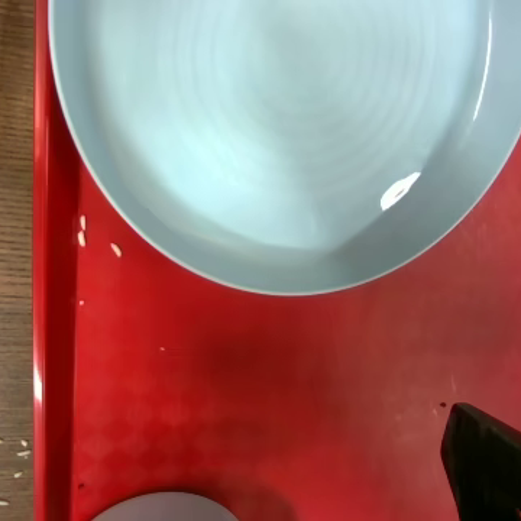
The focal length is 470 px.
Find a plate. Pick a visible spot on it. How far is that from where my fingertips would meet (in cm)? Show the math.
Where the fingertips would meet: pixel (214, 428), depth ~ 9.5 cm
Plate: pixel (298, 130), depth ~ 19.3 cm
Forward = object depth - fingertip depth = 19.3 - 9.5 = 9.8 cm
Right of the fingertips ~ 3.4 cm
Down from the fingertips ~ -8.8 cm
Straight-line distance = sqrt(forward**2 + right**2 + down**2) = sqrt(9.8**2 + 3.4**2 + (-8.8)**2) = 13.6 cm
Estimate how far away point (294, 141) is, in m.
0.194
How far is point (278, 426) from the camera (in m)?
0.241
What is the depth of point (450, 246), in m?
0.228
